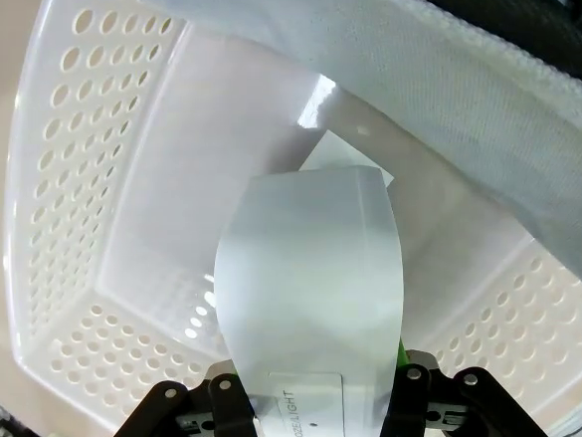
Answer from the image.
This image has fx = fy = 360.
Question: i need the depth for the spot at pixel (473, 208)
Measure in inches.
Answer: 6.0 in.

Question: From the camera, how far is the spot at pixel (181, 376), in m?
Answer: Estimated at 0.199 m.

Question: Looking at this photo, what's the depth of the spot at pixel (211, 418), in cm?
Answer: The depth is 9.4 cm.

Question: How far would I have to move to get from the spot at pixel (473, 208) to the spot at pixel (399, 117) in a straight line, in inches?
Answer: Approximately 2.5 in.

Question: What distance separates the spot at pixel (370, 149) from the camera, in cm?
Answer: That's 15.0 cm.

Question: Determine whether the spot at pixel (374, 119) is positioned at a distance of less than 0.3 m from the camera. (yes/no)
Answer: yes

